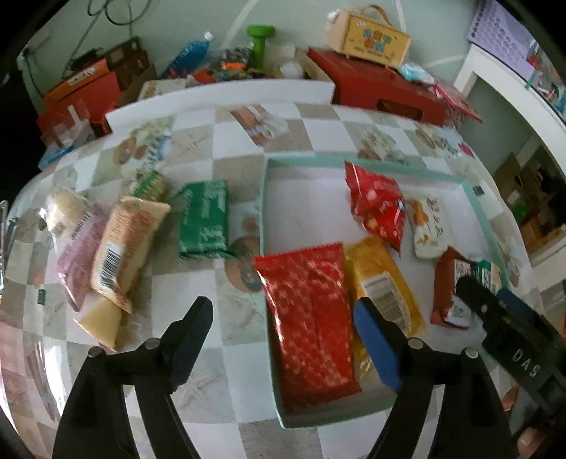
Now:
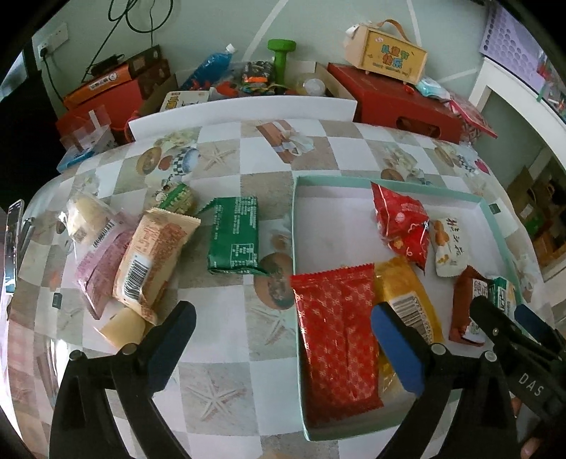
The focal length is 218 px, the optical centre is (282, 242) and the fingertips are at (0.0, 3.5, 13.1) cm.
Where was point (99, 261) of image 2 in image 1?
[77, 253]
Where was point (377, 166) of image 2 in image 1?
[353, 147]
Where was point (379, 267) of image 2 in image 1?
[350, 248]
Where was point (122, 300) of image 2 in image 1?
[99, 291]
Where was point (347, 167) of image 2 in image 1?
[322, 148]
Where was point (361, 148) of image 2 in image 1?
[338, 130]
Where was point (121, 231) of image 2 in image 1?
[96, 222]
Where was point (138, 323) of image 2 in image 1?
[115, 312]
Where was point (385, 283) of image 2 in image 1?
[355, 264]
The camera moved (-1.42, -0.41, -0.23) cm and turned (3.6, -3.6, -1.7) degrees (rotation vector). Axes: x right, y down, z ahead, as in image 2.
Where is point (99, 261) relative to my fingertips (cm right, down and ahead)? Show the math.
Same point in image 1: (77, 253)
Lens distortion: too large to triangulate
Estimated depth ≈ 14.8 cm
Right of the camera ≈ -16.8 cm
Down from the camera ≈ 1.7 cm
Offset = (right, down, depth) - fingertips = (-16.8, 1.7, 14.8) - (0.0, 3.5, 13.1) = (-16.8, -1.8, 1.7) cm
Would the fingertips close on that exact spot? no
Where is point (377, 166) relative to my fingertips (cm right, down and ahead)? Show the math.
Same point in image 1: (353, 147)
Lens distortion: too large to triangulate
Estimated depth ≈ 26.4 cm
Right of the camera ≈ 13.0 cm
Down from the camera ≈ -10.5 cm
Offset = (right, down, depth) - fingertips = (13.0, -10.5, 26.4) - (0.0, 3.5, 13.1) = (13.0, -14.0, 13.3) cm
Would the fingertips close on that exact spot? no
